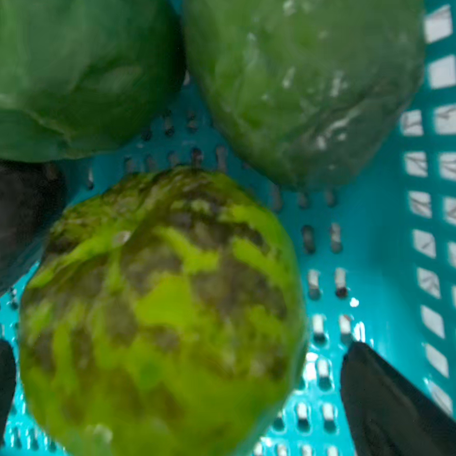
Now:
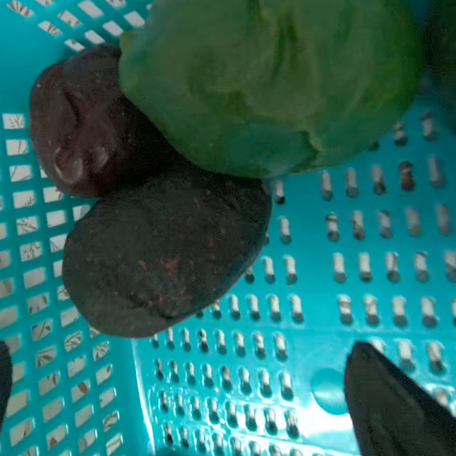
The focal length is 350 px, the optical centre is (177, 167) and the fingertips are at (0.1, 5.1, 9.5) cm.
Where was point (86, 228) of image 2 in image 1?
out of view
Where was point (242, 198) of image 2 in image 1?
[14, 183]
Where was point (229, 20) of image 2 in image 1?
out of view
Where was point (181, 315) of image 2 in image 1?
out of view
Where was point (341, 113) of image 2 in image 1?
[60, 92]
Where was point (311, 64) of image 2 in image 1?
[16, 37]
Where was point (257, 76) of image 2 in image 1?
out of view
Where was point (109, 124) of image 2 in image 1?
out of view
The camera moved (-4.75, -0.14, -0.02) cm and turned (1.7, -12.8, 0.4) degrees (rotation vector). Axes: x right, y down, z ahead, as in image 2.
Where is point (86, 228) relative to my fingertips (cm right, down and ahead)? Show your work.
Match in image 1: out of view, so can't triangulate
Estimated depth ≈ 13.5 cm
Right of the camera ≈ -3.5 cm
Down from the camera ≈ 2.2 cm
Offset = (right, down, depth) - fingertips = (-3.5, 2.2, 13.5) - (0.1, 5.1, 9.5) = (-3.6, -2.9, 4.0) cm
Is that point where the fingertips would close? no
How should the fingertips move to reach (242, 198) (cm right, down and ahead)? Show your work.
Match in image 1: (14, 183)
Lens distortion: small
Without the rotation = (14, 183) rotated by (-1.7, 12.8, -0.4) degrees = (101, 193)
Parallax in x = 101 - 242 = -141 px
Pixels from centre = 101 - 177 = -76 px
Depth = (focal length · move right - pixels from centre · move ahead) / parallax = (350 · (-4.75) - (-76) · (-0.02)) / (-141) = (-1662.5 - 1.52) / (-141) = -1664.02 / (-141) = 11.8 cm
Right of the camera = (x - centre x) · depth / focal length = (242 - 177) · 11.8 / 350 = 2.2 cm
Down from the camera = (y - centre y) · depth / focal length = (198 - 167) · 11.8 / 350 = 1.0 cm
Offset = (right, down, depth) - fingertips = (2.2, 1.0, 11.8) - (0.1, 5.1, 9.5) = (2.1, -4.1, 2.3) cm
Is that point where the fingertips would close? no
